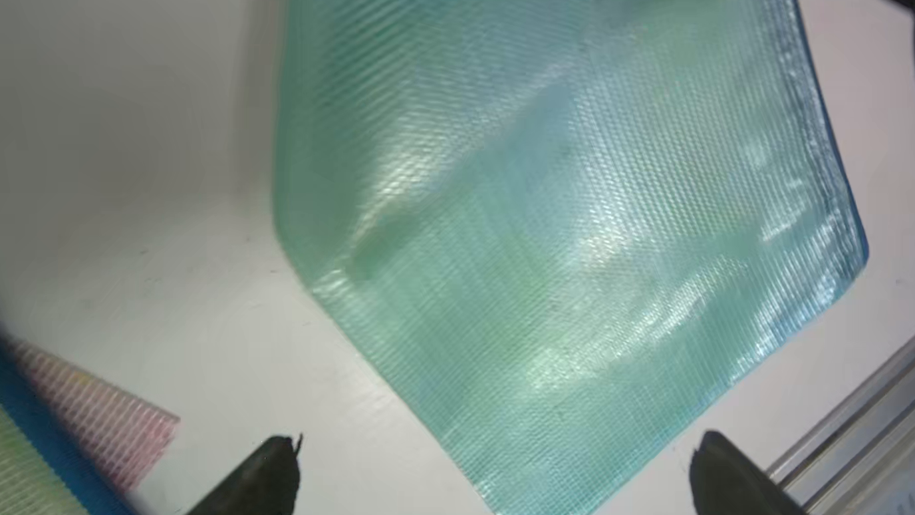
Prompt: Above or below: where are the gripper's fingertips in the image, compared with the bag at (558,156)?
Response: below

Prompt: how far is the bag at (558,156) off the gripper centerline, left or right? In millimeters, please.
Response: 25 right

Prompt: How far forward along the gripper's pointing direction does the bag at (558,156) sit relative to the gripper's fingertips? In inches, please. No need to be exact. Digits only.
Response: 4

